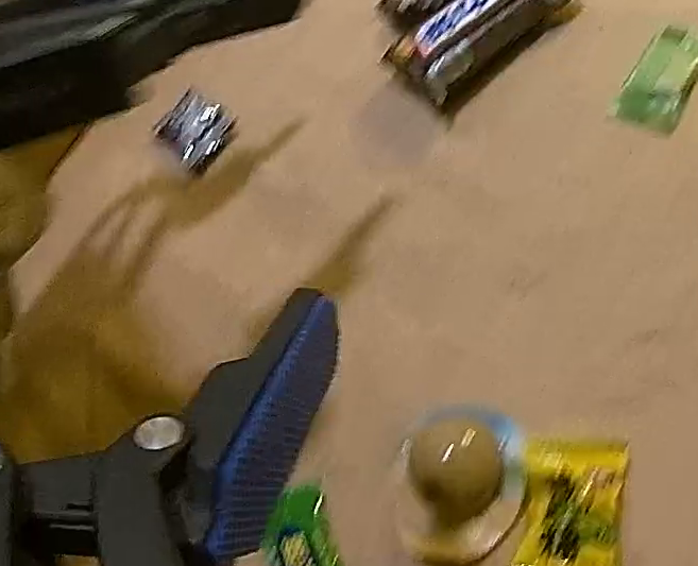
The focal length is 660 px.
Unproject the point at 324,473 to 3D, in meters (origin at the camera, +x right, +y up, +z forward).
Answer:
(-0.010, -0.059, 0.198)

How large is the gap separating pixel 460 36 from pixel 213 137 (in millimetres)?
116

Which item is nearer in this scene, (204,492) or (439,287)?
(204,492)

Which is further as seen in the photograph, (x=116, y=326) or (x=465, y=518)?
(x=116, y=326)

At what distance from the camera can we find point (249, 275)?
24.1cm

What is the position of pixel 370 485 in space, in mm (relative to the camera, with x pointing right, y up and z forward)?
(4, -61, 190)

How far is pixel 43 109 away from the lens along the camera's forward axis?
124 millimetres

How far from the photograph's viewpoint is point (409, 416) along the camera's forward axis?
0.638 ft

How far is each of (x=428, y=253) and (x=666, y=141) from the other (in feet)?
0.29

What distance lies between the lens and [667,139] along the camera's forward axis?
19.2 cm

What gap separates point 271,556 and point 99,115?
133 mm

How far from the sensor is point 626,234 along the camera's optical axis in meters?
0.19

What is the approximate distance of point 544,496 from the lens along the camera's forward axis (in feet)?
0.54

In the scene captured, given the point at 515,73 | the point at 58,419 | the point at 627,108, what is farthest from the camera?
the point at 58,419

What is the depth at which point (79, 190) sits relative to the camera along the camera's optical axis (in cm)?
30.9

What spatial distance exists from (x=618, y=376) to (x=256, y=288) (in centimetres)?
12.8

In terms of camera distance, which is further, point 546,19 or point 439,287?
point 546,19

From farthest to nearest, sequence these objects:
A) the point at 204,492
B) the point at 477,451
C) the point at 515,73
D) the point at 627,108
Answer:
the point at 515,73 > the point at 627,108 > the point at 477,451 > the point at 204,492

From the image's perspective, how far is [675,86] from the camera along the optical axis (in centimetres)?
19.7

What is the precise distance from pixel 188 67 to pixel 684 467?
0.28 meters

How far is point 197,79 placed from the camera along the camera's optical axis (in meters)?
0.31

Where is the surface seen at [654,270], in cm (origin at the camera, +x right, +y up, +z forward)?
(8.9, 0.2, 17.9)

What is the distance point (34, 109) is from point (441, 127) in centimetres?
15.2
